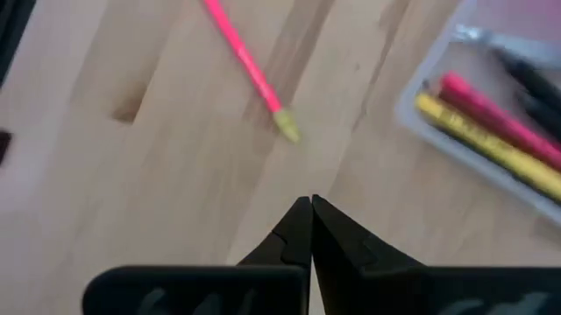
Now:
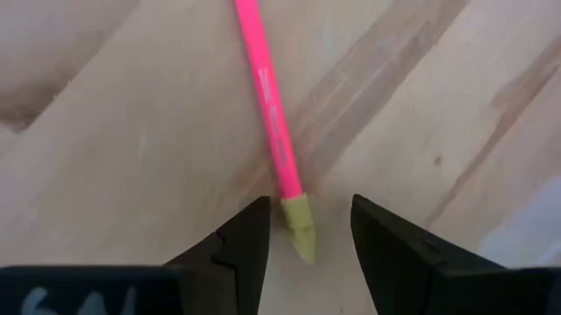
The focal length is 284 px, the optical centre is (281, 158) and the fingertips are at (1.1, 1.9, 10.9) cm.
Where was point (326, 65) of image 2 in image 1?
[274, 38]
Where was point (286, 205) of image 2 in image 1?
[274, 117]
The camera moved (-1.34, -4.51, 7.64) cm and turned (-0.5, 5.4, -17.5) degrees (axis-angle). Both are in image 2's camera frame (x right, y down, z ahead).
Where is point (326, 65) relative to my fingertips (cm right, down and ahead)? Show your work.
Same point in image 1: (274, 38)
Lens distortion: small
With the camera's turn undone = (274, 38) rotated by (0.5, -5.4, 17.5) degrees = (285, 34)
Shift in x = 285 - 326 = -41 px
Pixels from centre = 285 - 281 = 4 px
Depth = (focal length · move right - pixels from centre · move ahead) / shift = (284 · (-1.34) - 4 · 7.64) / (-41) = (-380.56 - 30.56) / (-41) = -411.12 / (-41) = 10.0 cm
Right of the camera = (x - centre x) · depth / focal length = (326 - 281) · 10.0 / 284 = 1.6 cm
Down from the camera = (y - centre y) · depth / focal length = (65 - 158) · 10.0 / 284 = -3.3 cm
From the fingertips = (right, down, depth) - fingertips = (1.6, -3.3, 10.0) - (1.1, 1.9, 10.9) = (0.5, -5.2, -0.9) cm
Is that point where the fingertips would close? no
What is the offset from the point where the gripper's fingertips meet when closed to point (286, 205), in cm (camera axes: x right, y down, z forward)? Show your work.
Same point in image 1: (274, 117)
Lens distortion: small
With the camera's turn undone = (274, 117) rotated by (0.5, -5.4, 17.5) degrees = (261, 110)
Shift in y = 110 - 205 = -95 px
Pixels from centre = 110 - 158 = -48 px
Depth = (focal length · move down - pixels from centre · move ahead) / shift = (284 · (-4.51) - (-48) · 7.64) / (-95) = (-1280.84 - (-366.72)) / (-95) = -914.12 / (-95) = 9.6 cm
Right of the camera = (x - centre x) · depth / focal length = (286 - 281) · 9.6 / 284 = 0.2 cm
Down from the camera = (y - centre y) · depth / focal length = (205 - 158) · 9.6 / 284 = 1.6 cm
From the fingertips = (right, down, depth) - fingertips = (0.2, 1.6, 9.6) - (1.1, 1.9, 10.9) = (-0.9, -0.3, -1.3) cm
Is that point where the fingertips would close? yes
